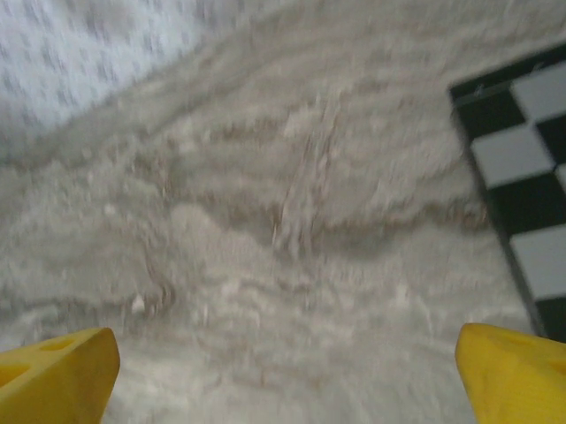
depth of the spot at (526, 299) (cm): 21.8
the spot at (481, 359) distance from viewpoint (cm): 8.3
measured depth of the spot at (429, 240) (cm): 28.3
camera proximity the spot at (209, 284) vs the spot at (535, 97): spot at (535, 97)
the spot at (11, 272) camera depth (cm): 57.9
